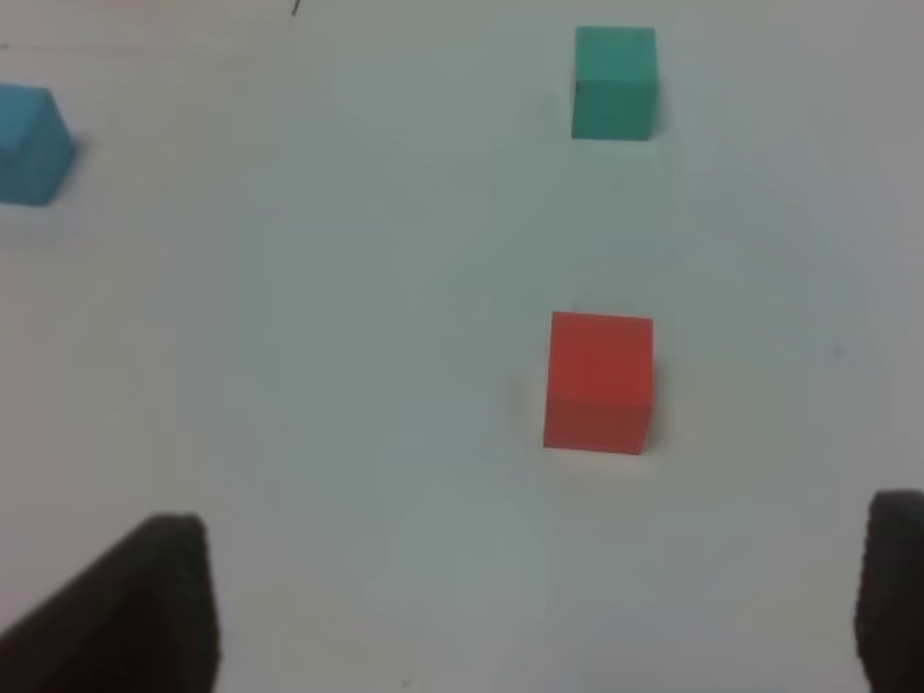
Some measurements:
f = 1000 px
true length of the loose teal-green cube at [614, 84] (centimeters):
5.7
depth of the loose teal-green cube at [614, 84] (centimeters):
49.4
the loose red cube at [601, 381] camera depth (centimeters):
37.7
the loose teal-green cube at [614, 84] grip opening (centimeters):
4.0
